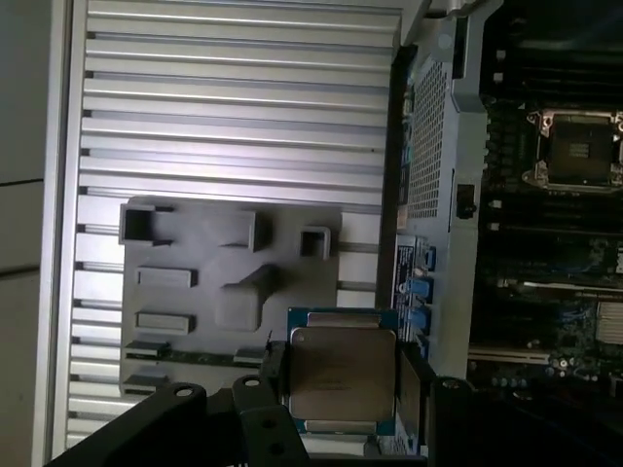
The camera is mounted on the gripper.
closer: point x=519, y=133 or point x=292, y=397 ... Point x=292, y=397
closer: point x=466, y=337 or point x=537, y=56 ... Point x=466, y=337
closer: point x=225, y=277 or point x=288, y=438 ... Point x=288, y=438
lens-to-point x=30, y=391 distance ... 126.6 cm
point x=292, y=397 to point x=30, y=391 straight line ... 151.4 cm
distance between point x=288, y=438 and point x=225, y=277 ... 31.7 cm
